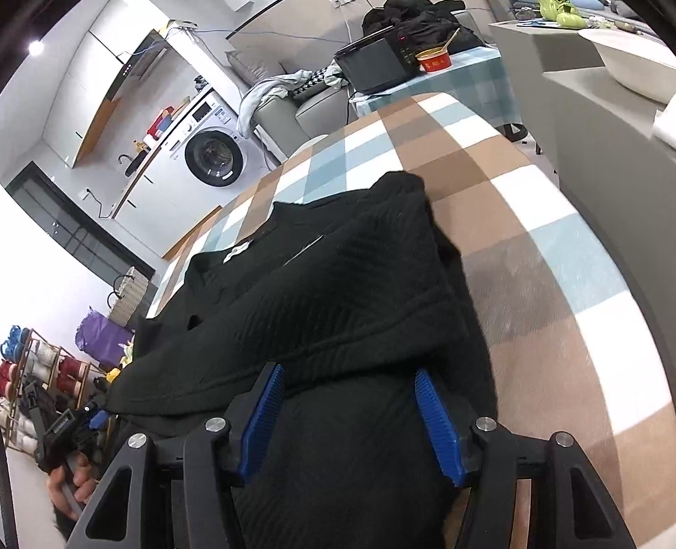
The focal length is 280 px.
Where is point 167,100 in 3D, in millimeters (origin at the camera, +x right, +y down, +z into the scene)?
(-1698, -1780, 2030)

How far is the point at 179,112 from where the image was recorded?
1853mm

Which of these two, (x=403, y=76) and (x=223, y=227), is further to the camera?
(x=403, y=76)

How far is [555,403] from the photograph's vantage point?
0.305ft

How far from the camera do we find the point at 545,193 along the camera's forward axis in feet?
0.53

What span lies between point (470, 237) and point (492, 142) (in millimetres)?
132

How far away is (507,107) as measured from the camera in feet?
2.56

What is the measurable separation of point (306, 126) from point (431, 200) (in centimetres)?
166.4

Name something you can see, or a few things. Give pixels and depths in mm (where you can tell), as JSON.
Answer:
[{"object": "small white label", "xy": [237, 251], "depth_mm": 361}, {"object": "red bowl", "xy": [433, 60]}, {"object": "black box", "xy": [374, 62], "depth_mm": 806}]

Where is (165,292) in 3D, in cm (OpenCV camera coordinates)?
(-37.1, 3.0, 52.5)

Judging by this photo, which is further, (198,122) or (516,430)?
(198,122)

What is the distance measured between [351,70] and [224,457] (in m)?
1.17

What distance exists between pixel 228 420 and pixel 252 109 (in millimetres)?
1944

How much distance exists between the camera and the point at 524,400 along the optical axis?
0.341ft

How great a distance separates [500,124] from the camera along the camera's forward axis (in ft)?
2.79

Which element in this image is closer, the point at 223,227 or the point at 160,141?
the point at 223,227

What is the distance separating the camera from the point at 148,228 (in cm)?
268.3

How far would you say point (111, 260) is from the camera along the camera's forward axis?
248.6cm
